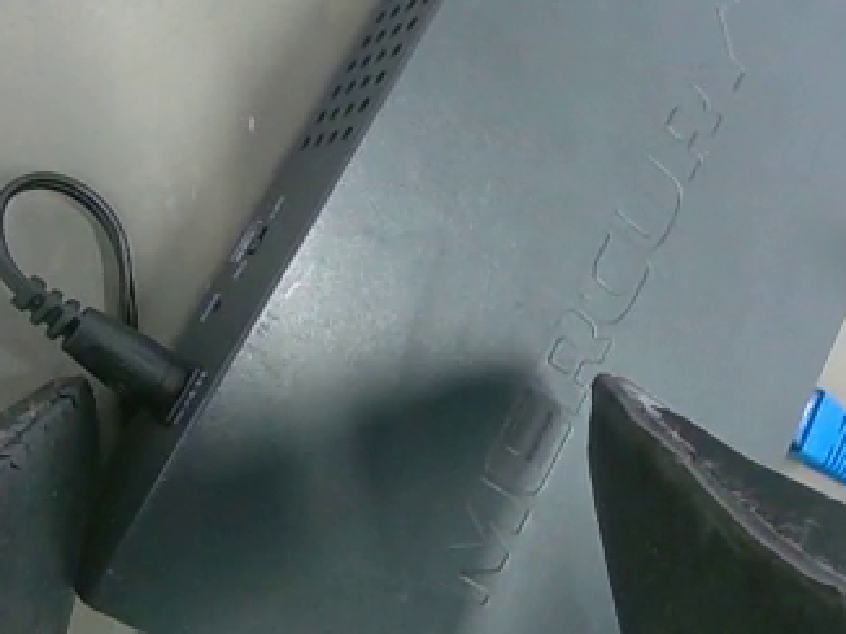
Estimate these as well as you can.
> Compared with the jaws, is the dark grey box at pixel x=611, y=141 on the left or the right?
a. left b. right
b
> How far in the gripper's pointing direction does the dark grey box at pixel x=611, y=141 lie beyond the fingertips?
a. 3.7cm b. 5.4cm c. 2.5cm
a
